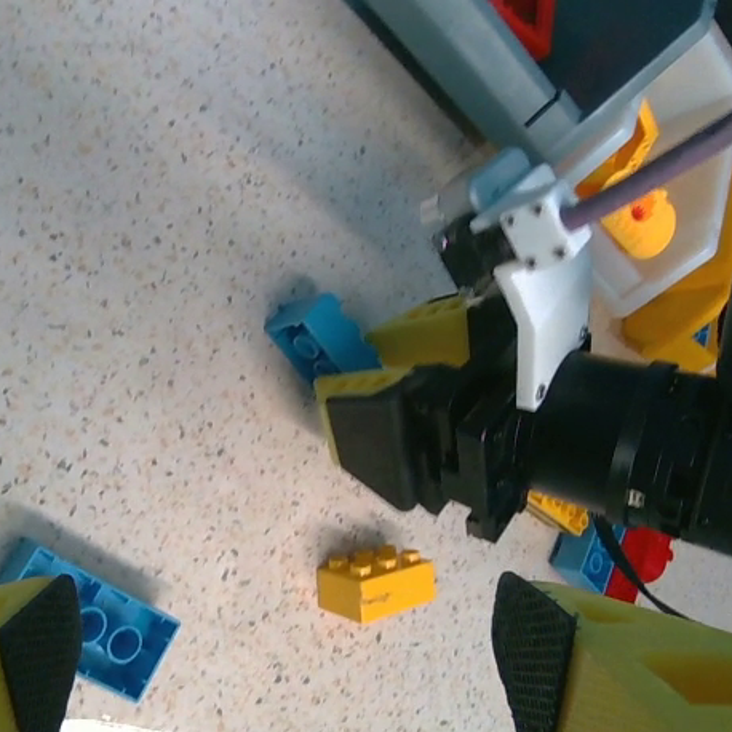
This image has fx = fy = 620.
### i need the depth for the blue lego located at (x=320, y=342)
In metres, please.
Somewhere near 0.270 m.

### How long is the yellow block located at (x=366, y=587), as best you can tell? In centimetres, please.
Looks like 5.6 cm.

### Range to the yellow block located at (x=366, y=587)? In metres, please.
Estimated at 0.277 m.

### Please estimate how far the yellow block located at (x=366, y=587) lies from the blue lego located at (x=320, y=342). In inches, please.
I get 4.4 in.

